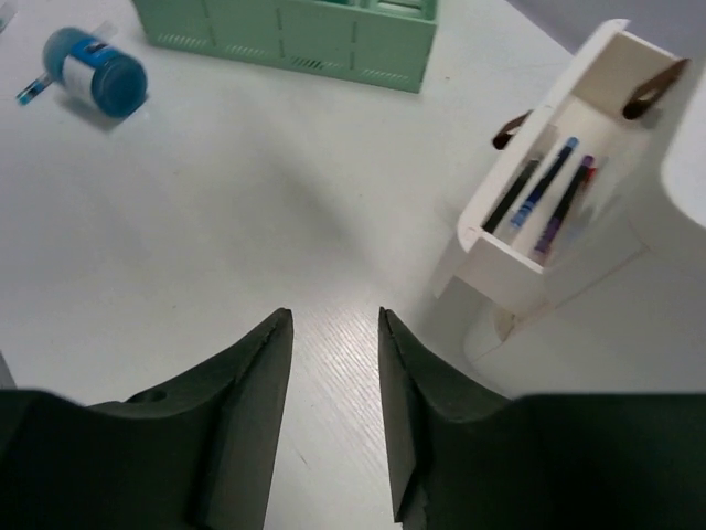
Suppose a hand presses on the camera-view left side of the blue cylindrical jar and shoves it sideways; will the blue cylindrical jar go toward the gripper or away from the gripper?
Toward the gripper.
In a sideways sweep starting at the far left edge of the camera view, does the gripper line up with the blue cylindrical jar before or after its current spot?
Before.
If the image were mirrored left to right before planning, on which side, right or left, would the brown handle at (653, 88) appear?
Left.
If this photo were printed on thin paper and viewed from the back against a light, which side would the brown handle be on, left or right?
Left.
